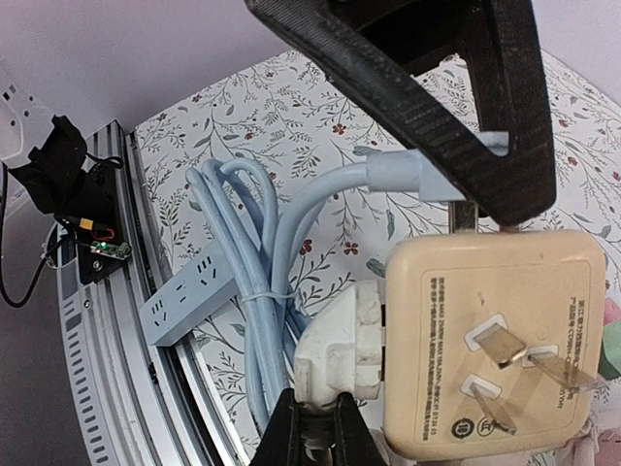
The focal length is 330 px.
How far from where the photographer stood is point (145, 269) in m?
0.332

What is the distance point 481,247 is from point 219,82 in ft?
1.741

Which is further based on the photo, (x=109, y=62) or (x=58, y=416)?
(x=109, y=62)

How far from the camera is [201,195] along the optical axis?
137 millimetres

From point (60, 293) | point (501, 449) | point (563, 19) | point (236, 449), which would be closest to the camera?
point (501, 449)

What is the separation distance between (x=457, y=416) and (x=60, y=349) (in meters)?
0.407

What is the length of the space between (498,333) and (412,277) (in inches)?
0.94

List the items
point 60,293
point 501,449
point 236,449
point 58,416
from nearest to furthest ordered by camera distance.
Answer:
point 501,449 → point 236,449 → point 58,416 → point 60,293

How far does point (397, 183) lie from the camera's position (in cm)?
8.5

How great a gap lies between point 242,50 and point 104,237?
395mm

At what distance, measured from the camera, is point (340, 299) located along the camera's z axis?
84 mm

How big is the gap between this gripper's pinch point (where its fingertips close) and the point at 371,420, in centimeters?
17.3

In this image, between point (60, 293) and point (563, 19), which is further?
point (563, 19)

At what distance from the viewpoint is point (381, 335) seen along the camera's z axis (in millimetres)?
78

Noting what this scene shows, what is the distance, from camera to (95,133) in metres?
0.497

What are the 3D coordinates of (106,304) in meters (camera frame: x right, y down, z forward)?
(-0.229, 0.081, 0.314)

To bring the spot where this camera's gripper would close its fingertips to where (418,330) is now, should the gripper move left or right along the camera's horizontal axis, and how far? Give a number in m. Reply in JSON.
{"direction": "right", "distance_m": 0.022}

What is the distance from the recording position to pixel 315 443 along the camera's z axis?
0.076 metres

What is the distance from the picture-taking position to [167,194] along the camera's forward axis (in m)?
0.380

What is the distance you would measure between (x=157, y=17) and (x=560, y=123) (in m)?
0.618

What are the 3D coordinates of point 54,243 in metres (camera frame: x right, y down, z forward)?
(-0.367, 0.017, 0.374)

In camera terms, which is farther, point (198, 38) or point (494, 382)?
point (198, 38)

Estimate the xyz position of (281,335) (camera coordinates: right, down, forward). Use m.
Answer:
(-0.011, 0.038, 0.115)

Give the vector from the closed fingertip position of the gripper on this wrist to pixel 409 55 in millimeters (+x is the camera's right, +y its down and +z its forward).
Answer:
(33, -113, 7)

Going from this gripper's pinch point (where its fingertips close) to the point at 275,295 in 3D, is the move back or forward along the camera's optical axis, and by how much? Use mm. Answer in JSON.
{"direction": "forward", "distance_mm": 24}

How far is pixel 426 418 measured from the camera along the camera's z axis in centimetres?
6.6

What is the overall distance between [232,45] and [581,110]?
1.917ft
